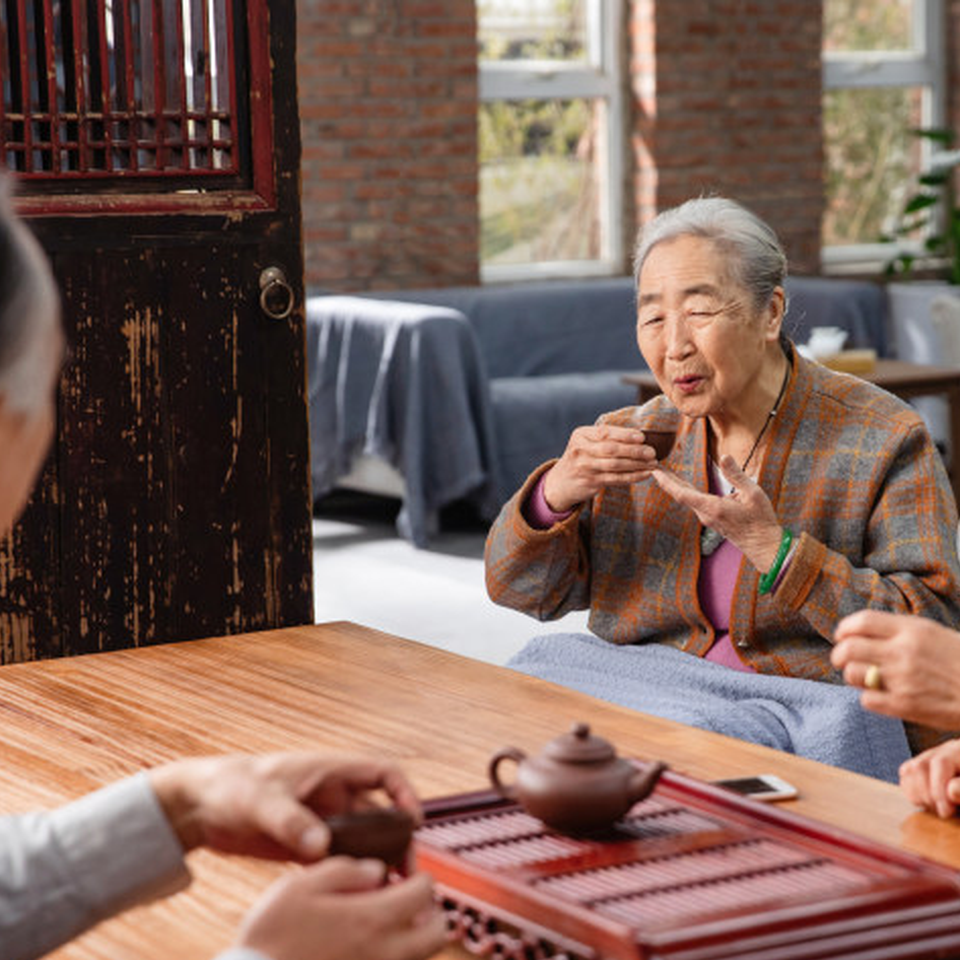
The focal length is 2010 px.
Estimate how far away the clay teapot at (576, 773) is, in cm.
150.7
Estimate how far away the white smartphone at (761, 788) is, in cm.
182.0
